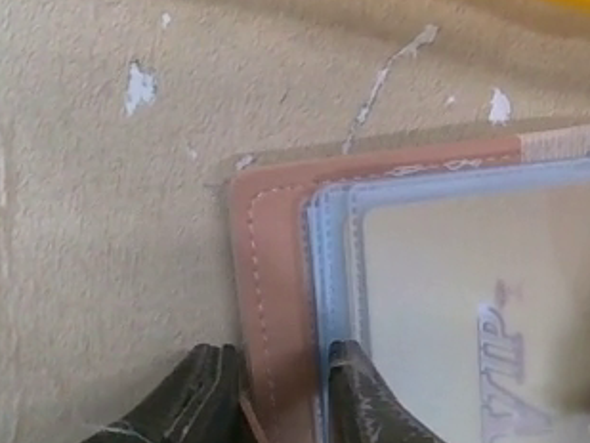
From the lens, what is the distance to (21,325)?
142 millimetres

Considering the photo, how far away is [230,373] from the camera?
0.417 ft

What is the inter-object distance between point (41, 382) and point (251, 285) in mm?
41

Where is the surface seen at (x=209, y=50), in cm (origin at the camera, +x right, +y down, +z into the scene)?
(-1.5, -3.0, 14.6)

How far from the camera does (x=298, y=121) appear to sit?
0.152m

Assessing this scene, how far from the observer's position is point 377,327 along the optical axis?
0.160 meters

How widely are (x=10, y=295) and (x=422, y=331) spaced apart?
0.255 feet

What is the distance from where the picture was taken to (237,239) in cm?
15.1

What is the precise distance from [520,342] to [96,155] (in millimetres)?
93

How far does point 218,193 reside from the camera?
0.150m

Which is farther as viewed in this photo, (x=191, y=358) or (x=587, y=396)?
(x=587, y=396)

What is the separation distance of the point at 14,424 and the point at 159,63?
68 millimetres

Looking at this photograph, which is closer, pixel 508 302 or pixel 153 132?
pixel 153 132

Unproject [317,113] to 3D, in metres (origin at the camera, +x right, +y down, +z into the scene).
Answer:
(0.004, -0.020, 0.153)

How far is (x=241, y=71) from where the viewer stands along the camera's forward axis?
0.148 m

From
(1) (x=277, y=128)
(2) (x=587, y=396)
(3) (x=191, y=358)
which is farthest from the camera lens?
(2) (x=587, y=396)

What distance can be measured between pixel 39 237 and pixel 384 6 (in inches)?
2.98

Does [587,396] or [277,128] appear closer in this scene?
[277,128]

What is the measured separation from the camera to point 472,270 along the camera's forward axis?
0.165m

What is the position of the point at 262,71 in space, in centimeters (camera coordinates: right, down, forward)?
(-0.6, -2.7, 14.9)

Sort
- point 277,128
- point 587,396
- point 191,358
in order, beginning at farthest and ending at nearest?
point 587,396 > point 277,128 > point 191,358

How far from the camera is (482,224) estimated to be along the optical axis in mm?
164

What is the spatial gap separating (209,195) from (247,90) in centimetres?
2.0
